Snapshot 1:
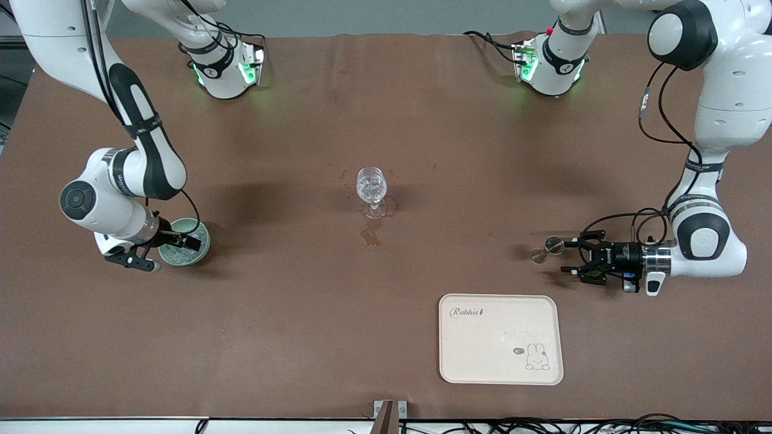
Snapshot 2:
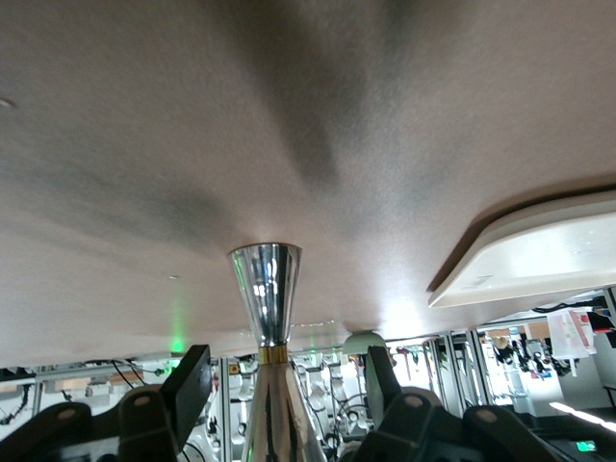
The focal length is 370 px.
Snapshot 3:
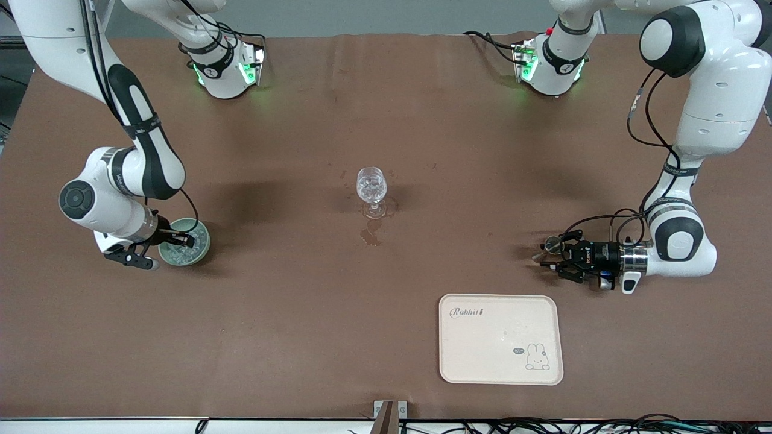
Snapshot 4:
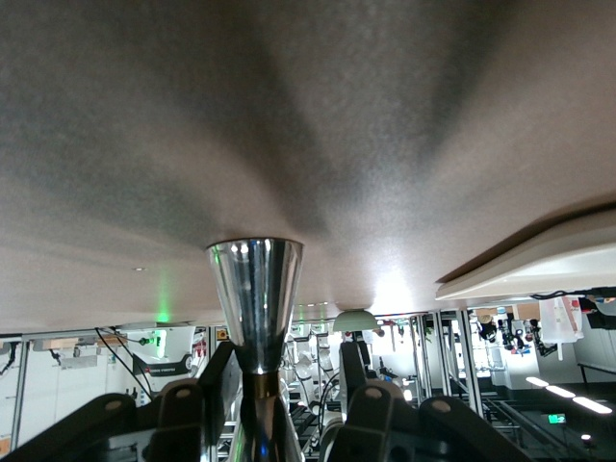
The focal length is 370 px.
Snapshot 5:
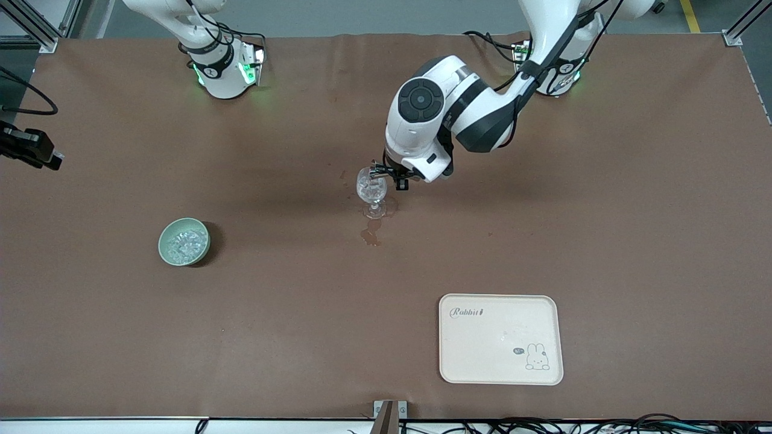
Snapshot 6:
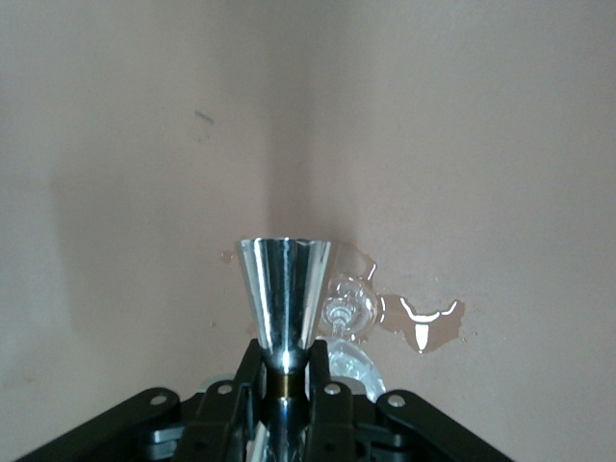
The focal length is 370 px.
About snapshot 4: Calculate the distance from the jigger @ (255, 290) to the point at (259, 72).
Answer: About 99 mm, straight-line.
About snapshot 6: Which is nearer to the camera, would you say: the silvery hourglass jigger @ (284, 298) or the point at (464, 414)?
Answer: The silvery hourglass jigger @ (284, 298) is closest.
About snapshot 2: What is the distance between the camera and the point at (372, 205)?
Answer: Roughly 153 mm.
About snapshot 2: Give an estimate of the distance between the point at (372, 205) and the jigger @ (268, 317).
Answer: Somewhere around 81 mm.
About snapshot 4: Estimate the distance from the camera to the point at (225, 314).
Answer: Depth: 148 mm.
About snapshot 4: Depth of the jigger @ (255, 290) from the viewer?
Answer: 138 mm, roughly.
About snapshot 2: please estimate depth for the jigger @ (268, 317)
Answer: Around 191 mm.
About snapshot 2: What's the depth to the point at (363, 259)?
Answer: I'd estimate 237 mm.
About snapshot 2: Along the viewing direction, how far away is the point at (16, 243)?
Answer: 149 mm or so.
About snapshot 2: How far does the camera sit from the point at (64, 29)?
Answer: Around 62 mm.
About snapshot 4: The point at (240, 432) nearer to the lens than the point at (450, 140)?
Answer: no
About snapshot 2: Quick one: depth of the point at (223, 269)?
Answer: It's roughly 224 mm from the lens.
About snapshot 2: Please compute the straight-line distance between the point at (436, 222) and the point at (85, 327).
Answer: Looks like 382 mm.
